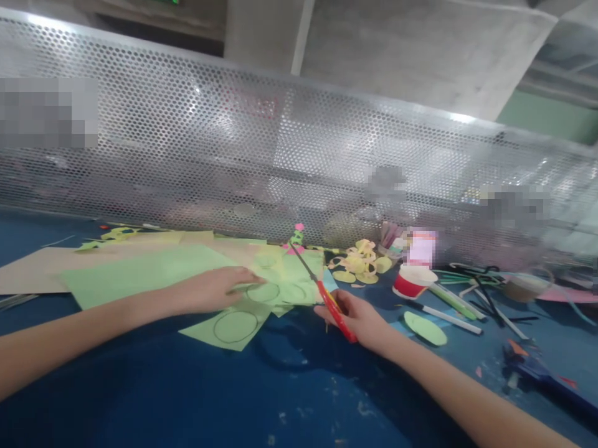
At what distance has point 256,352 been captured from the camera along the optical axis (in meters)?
0.240

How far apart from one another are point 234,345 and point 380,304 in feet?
0.860

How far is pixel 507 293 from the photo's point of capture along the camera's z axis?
46.7 centimetres

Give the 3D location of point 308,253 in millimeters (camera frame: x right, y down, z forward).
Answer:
(26, 103, 509)

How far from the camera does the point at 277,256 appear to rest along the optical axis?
478mm

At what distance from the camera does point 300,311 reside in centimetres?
32.1

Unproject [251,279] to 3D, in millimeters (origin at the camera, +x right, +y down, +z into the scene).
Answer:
(-75, 118, 320)

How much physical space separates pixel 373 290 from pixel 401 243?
0.178m

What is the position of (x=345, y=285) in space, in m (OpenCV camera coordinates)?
(0.099, 0.174, 0.407)

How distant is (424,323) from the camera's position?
0.320 metres

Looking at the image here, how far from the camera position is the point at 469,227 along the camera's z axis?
96.3 cm

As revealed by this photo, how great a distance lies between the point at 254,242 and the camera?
529 millimetres

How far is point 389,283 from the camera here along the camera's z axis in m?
0.439

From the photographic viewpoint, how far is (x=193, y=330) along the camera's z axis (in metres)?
0.262
